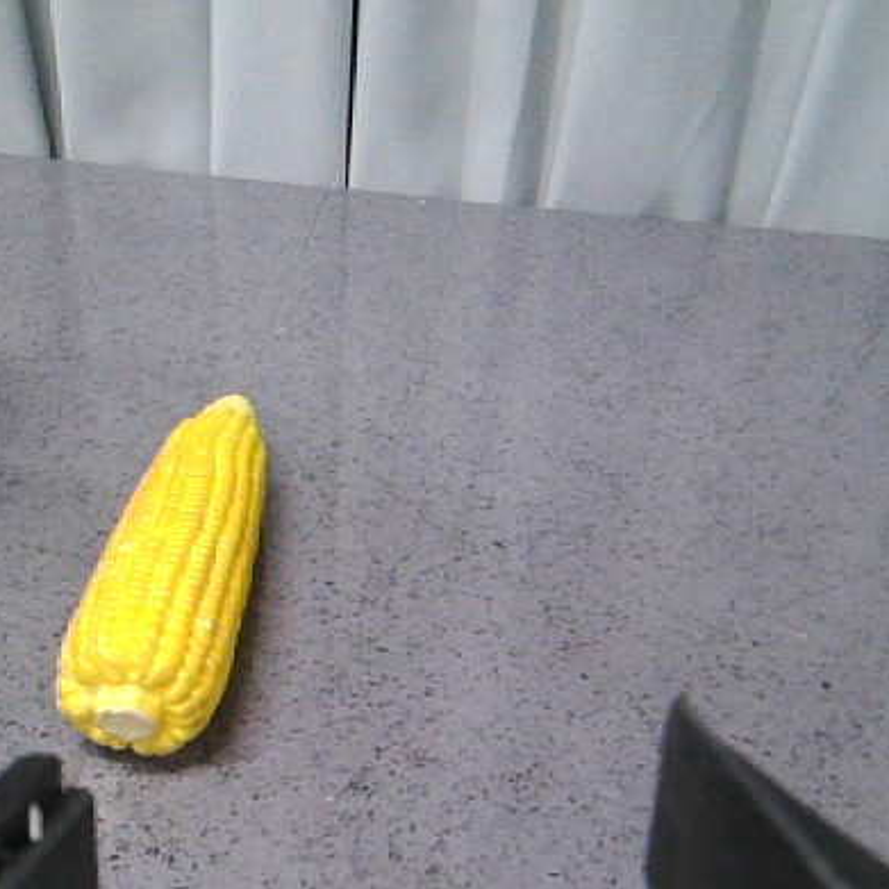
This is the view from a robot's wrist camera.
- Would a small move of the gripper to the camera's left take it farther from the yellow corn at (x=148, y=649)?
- no
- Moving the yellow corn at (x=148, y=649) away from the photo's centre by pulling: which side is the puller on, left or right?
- left
